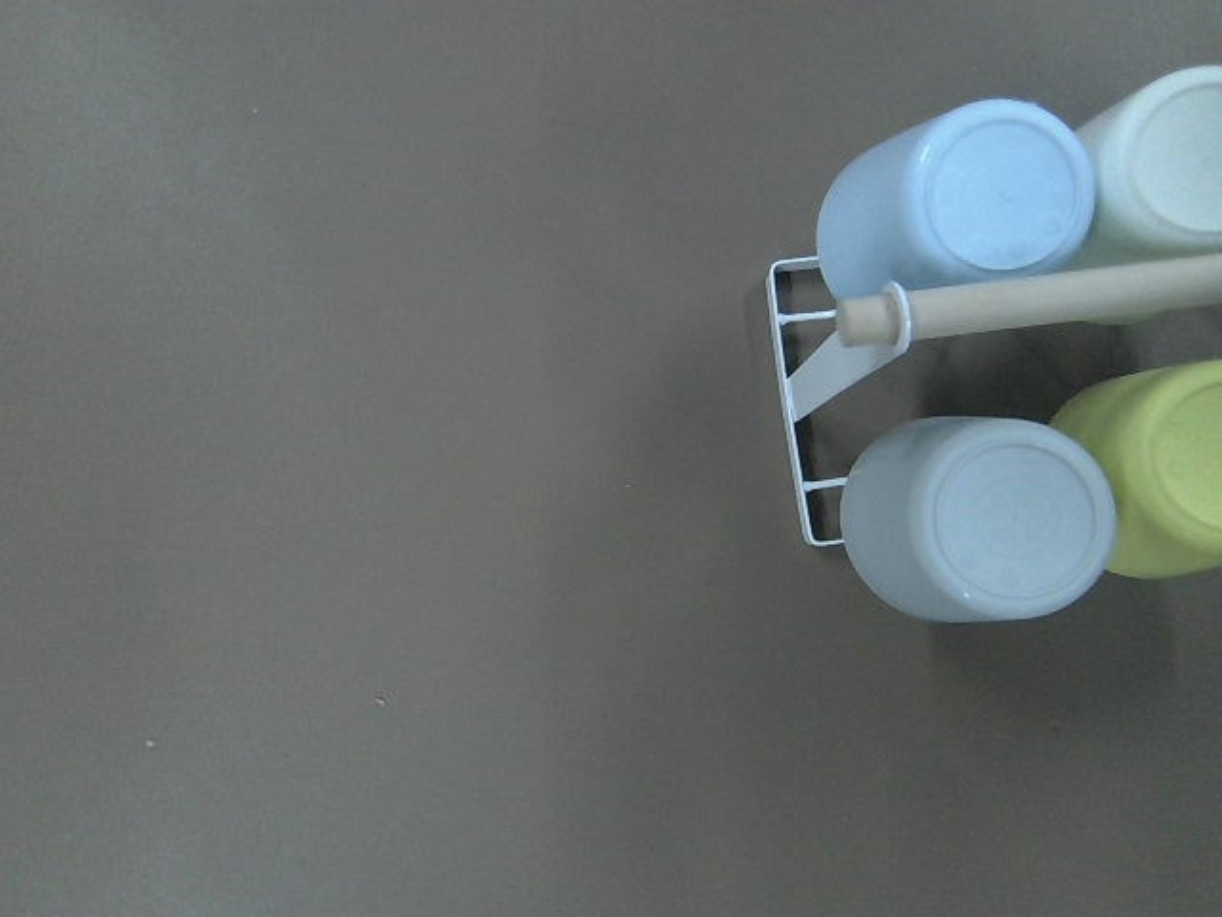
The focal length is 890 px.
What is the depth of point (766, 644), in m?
0.398
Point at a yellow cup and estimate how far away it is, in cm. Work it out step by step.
Pixel: (1148, 425)
Edges: (1134, 375), (1167, 575)
Apparent size = √((1167 - 1134)² + (575 - 375)²) = 203 px
Actual size ≈ 6.8 cm
Depth = focal length · actual size / apparent size = 890 · 6.8 / 203 = 29.8 cm
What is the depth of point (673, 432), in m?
0.408
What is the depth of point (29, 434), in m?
0.417
